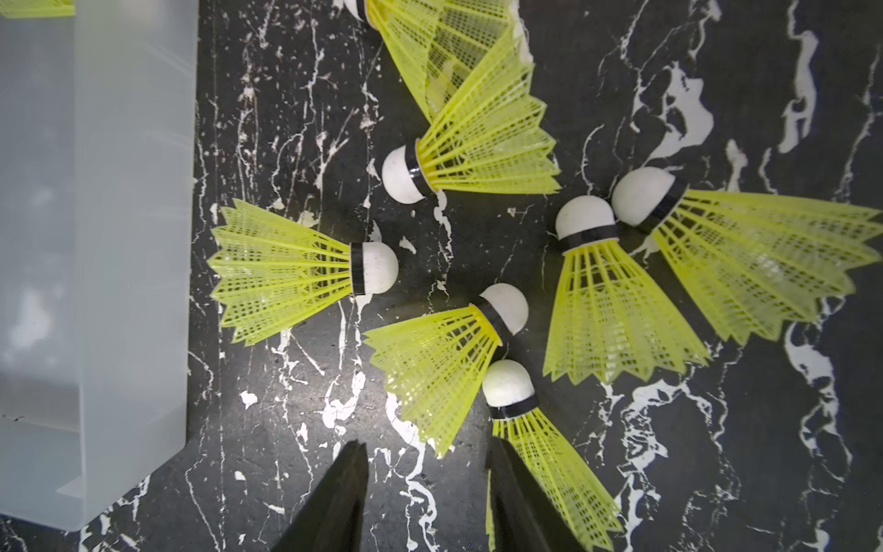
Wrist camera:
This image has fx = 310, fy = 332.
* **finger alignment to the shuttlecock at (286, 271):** 2.6 inches to the left and 1.1 inches up
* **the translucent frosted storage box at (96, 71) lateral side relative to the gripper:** left
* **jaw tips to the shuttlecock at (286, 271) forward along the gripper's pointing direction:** 2.6 inches
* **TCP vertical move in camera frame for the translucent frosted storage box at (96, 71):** up
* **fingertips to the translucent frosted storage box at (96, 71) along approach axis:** 3.4 inches
